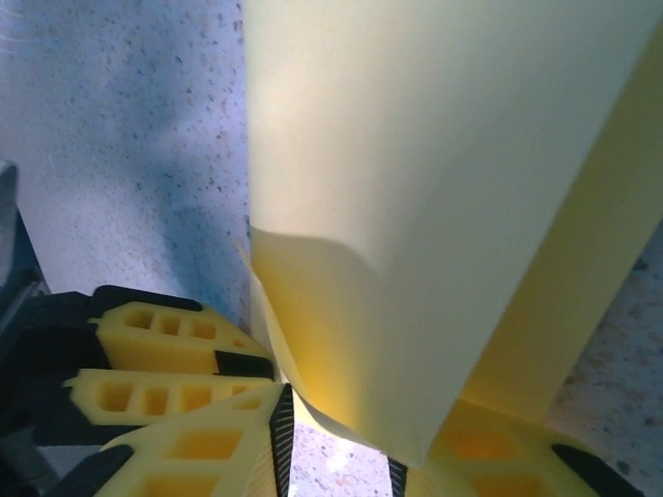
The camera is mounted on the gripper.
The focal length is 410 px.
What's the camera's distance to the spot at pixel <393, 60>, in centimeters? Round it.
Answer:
8 cm.
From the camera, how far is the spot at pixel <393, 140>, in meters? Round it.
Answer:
0.08 m.
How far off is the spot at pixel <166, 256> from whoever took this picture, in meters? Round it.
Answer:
0.21 m.
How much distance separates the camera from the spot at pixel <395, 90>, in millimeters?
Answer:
79 mm.
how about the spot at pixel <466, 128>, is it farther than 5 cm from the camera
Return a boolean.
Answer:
True
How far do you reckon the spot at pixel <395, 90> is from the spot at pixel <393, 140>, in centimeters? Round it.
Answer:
1 cm.
